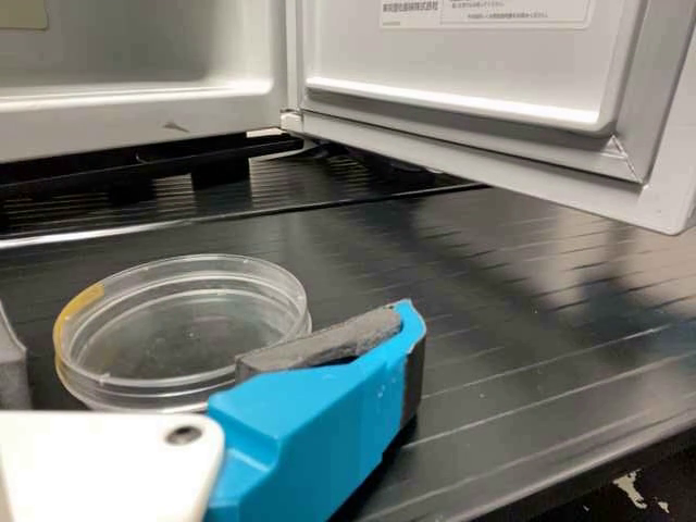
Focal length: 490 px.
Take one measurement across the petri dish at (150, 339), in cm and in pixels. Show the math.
Actual span ≈ 9.3 cm
Edge pixels: (55, 344), (310, 323)
Span in the image = √((310 − 55)² + (344 − 323)²) = 256 px
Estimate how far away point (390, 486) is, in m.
0.146
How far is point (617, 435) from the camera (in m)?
0.167
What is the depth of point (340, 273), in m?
0.272
